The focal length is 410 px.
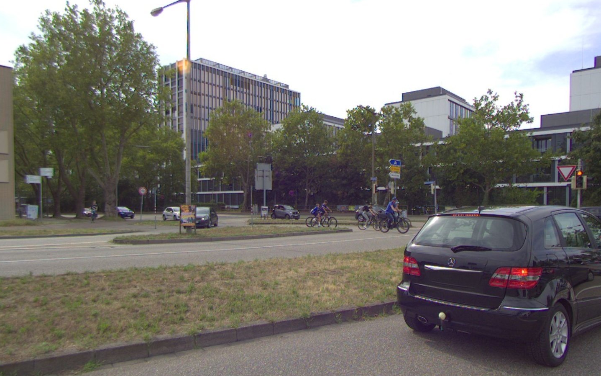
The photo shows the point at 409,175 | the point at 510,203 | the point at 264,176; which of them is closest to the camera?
the point at 264,176

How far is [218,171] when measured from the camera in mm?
67166

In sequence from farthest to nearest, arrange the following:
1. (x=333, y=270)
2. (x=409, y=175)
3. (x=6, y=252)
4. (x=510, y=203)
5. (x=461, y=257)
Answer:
(x=409, y=175), (x=510, y=203), (x=6, y=252), (x=333, y=270), (x=461, y=257)

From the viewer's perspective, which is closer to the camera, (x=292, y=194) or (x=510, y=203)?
(x=510, y=203)

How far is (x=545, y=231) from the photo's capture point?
4502 millimetres

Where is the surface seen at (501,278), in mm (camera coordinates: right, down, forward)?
(1950, 837, 3910)

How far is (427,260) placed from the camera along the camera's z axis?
459 cm

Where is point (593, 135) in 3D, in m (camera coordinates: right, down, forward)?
(28.26, -4.80, 39.50)

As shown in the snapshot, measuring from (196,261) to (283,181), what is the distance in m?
51.4

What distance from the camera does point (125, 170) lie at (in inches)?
3016

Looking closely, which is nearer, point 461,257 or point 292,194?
point 461,257

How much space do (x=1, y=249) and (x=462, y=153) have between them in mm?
41875

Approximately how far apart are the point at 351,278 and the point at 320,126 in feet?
164

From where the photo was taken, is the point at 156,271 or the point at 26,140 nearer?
the point at 156,271

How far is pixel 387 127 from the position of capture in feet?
156

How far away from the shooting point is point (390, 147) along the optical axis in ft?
155

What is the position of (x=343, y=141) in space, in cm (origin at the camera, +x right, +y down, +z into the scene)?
(516, -530, 4928)

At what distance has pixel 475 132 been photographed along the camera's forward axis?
41.9 metres

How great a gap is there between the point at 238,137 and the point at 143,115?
2132 centimetres

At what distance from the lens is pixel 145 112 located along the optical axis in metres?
43.0

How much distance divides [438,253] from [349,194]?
51.6 m

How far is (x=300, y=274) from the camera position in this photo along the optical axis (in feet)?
24.5

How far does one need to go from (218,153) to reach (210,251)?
53967mm
